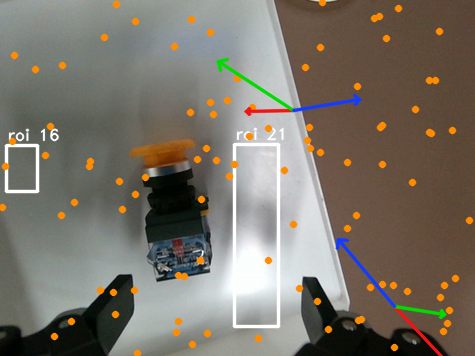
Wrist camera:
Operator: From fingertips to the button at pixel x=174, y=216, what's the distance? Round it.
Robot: 2 inches.
